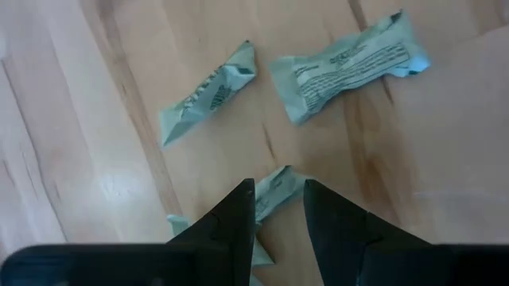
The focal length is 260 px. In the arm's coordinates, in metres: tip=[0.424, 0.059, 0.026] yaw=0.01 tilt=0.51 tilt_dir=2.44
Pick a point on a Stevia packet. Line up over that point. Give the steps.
Stevia packet: pixel (269, 193)
Where the gripper would land: (286, 186)
Offset right in the picture ≈ -0.008 m
Offset up in the picture ≈ -0.003 m
Picture right, in the arm's axes = (cos(yaw), sin(yaw)) = (cos(0.01), sin(0.01)) = (1.000, 0.010)
Picture up, in the arm's axes = (-sin(yaw), cos(yaw)) = (-0.010, 1.000)
Move = offset right · picture right + offset up · picture up = -0.008 · (1.000, 0.010) + (-0.003) · (-0.010, 1.000) = (-0.008, -0.003) m
Target = tip + move = (0.424, 0.059) + (-0.008, -0.003) = (0.416, 0.056) m
Distance to move = √((-0.008)² + (-0.003)²) = 0.009 m
Lined up before the move (within 0.02 m)? 0.009 < 0.02, so yes
